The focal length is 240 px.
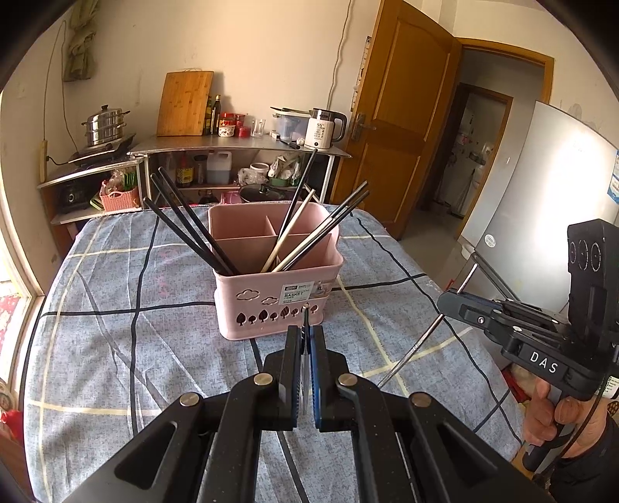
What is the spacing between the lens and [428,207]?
9.952ft

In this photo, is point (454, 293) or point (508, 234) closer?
point (454, 293)

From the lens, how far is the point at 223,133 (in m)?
1.186

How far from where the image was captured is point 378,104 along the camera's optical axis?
1.145m

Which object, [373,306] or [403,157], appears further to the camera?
[403,157]

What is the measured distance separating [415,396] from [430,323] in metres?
0.357

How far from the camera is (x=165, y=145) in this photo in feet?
3.075

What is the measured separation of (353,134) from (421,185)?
80.6cm

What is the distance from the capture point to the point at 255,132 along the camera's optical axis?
130.3 cm

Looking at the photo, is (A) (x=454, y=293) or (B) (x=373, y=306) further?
(B) (x=373, y=306)

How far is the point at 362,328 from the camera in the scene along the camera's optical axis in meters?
0.336

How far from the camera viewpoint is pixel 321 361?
3.53 inches

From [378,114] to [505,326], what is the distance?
151.1cm

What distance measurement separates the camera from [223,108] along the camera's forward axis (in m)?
1.188

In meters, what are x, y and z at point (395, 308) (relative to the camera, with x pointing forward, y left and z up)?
(0.381, -0.150, -0.063)

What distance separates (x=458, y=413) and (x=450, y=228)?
3.209 metres

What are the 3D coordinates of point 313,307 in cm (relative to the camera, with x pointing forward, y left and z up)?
(31.3, -0.9, -4.9)

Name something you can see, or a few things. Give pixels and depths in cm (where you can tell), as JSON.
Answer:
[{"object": "metal chopstick", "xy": [418, 344]}, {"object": "fridge", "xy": [541, 217]}, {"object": "pink basket", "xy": [271, 306], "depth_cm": 27.6}, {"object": "plaid cloth", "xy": [116, 294], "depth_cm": 28.1}]
